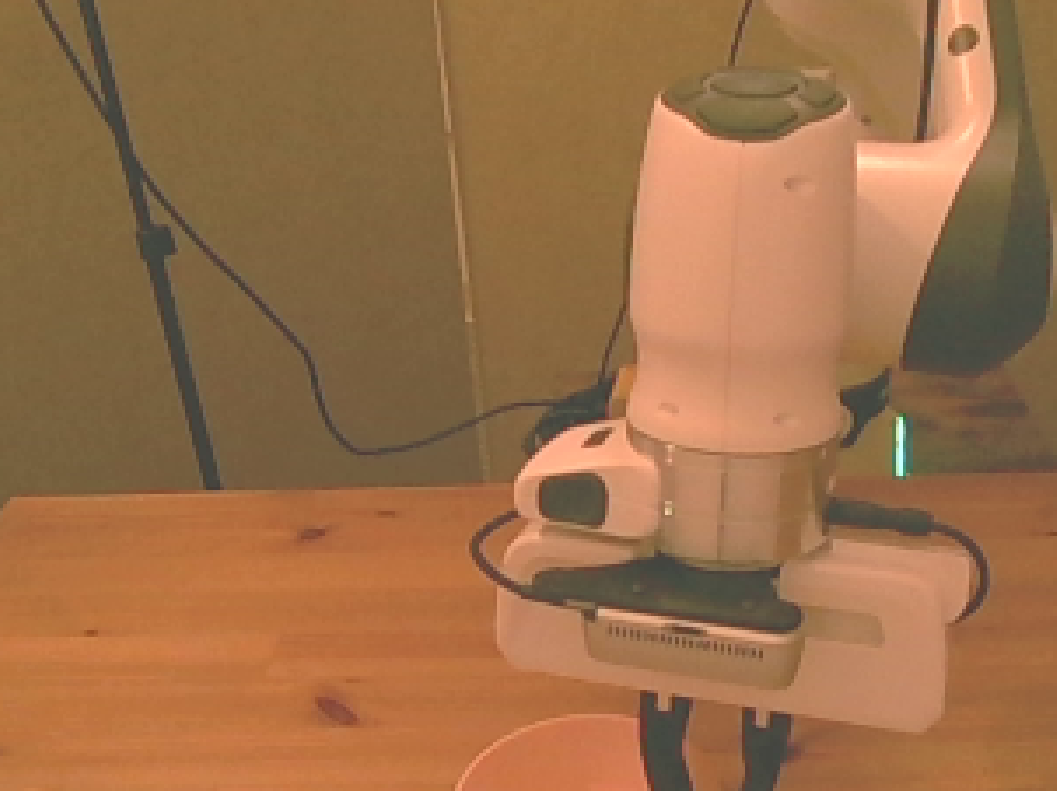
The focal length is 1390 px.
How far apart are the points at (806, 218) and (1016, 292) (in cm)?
12.1
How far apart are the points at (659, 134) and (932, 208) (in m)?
0.13
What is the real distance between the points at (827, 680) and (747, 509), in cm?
9.1
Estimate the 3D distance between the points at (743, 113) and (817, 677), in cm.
23.0
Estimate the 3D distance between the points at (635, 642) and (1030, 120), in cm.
28.3
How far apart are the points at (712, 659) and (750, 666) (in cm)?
1.7
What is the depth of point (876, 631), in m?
0.57
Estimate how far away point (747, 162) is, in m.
0.49
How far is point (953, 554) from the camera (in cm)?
56.2
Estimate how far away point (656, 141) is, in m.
0.51
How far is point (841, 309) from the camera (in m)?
0.53
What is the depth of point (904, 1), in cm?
66.7
